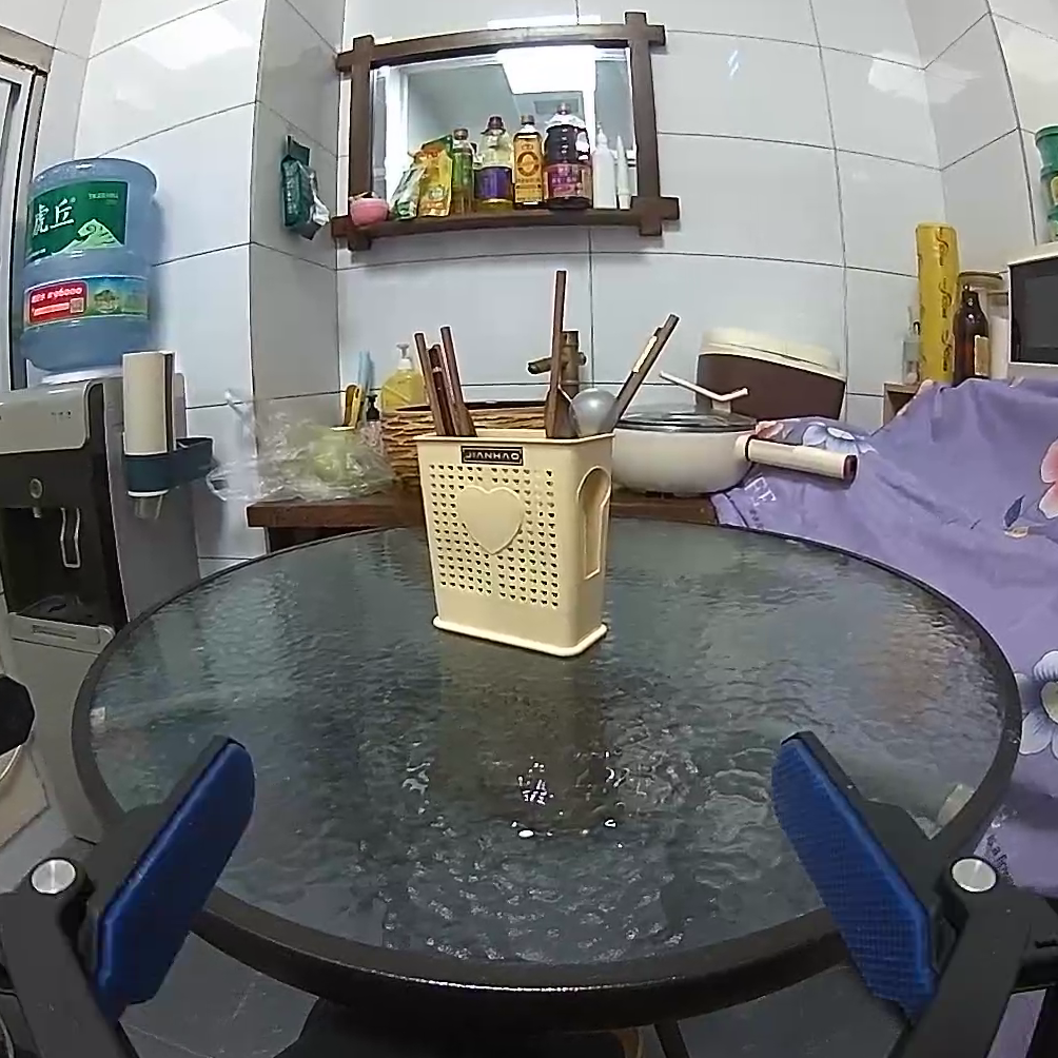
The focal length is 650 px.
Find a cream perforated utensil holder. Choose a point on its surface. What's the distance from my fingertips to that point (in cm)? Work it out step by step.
Where the fingertips would meet: pixel (515, 730), depth: about 12.9 cm
Cream perforated utensil holder: pixel (512, 505), depth: about 46.0 cm
Forward = object depth - fingertip depth = 46.0 - 12.9 = 33.1 cm
Right of the fingertips: about 0.1 cm
Down from the fingertips: about -6.9 cm
Distance = sqrt(forward^2 + right^2 + down^2) = sqrt(33.1^2 + 0.1^2 + (-6.9)^2) = 33.8 cm
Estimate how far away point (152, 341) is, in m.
1.093
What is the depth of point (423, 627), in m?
0.540
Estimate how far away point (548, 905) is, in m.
0.236
